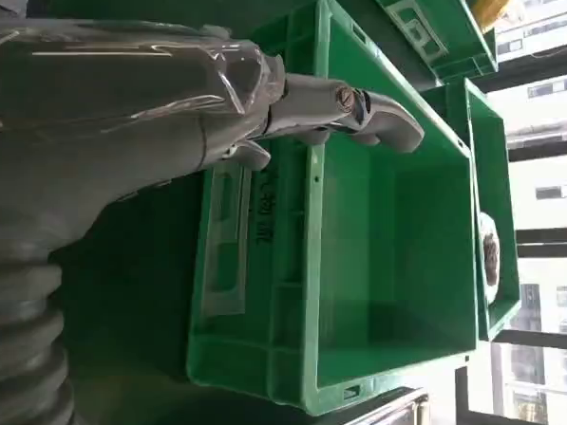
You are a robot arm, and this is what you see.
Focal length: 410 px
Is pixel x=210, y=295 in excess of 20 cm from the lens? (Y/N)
Y
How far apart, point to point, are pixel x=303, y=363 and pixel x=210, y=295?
10.0 cm
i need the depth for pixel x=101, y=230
27.6 cm
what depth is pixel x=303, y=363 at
23.6 cm
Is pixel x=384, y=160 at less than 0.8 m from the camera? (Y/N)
Y
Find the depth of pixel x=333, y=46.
33.0 cm
